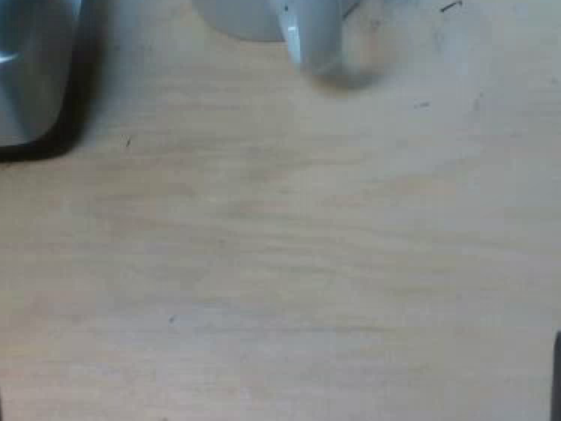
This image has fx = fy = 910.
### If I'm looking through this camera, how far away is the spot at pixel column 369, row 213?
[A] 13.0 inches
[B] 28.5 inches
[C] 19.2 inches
A

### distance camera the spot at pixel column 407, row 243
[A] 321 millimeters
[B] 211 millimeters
A

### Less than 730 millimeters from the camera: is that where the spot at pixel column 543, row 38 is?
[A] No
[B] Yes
B

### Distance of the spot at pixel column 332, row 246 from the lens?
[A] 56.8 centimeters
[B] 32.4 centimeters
B

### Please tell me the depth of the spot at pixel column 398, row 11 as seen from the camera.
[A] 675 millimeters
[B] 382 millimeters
B

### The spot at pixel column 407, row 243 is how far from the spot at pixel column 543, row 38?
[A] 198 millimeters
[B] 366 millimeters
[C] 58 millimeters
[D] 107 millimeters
D

